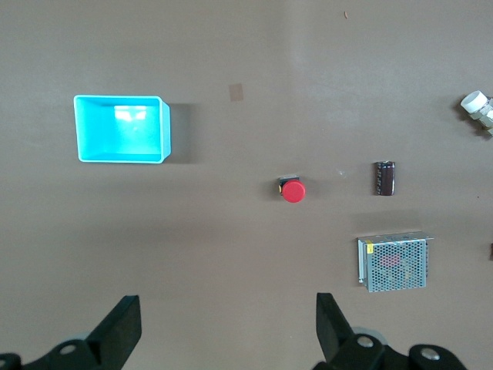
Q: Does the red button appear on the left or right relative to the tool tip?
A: Right
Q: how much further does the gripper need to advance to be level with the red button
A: 33.9cm
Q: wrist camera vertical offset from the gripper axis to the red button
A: 3.1cm up
